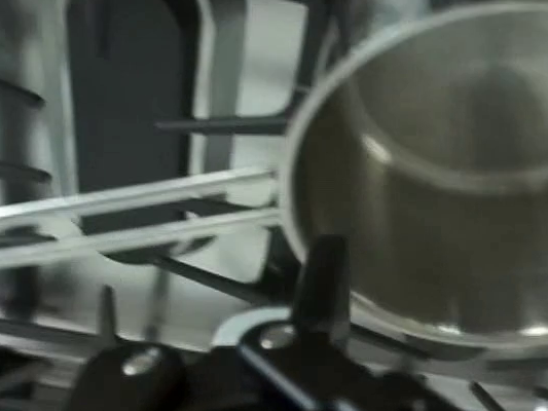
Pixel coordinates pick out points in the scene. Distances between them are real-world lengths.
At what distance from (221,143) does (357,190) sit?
0.126 m

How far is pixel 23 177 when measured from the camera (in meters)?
0.465

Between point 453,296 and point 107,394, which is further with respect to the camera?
point 453,296

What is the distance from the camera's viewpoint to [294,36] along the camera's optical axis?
0.406 metres

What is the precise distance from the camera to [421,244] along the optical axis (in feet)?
1.172

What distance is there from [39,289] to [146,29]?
0.246 metres

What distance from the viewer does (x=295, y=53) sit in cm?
41.3

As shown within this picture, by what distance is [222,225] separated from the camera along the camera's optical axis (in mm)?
449

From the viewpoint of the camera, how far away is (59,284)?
567mm

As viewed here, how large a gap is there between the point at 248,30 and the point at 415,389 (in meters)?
0.337

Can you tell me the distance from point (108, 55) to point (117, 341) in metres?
0.207

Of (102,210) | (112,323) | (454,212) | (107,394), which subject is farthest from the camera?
(112,323)

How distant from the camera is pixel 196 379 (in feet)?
0.383

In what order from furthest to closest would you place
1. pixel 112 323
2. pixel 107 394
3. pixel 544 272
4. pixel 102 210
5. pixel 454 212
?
pixel 112 323, pixel 102 210, pixel 454 212, pixel 544 272, pixel 107 394

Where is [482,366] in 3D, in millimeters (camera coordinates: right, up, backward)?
(152, -118, -538)

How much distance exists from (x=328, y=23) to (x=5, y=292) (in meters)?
0.319

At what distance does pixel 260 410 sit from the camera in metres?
0.115

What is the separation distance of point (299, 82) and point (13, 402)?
35.1cm

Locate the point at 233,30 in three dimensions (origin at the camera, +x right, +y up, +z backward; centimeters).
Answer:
(-2.0, 9.4, -40.8)

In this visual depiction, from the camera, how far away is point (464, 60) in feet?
1.156

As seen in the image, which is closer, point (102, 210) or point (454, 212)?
point (454, 212)

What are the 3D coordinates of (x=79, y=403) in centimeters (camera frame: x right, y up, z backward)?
(-2.5, -2.6, -10.6)

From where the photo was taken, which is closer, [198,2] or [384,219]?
[384,219]
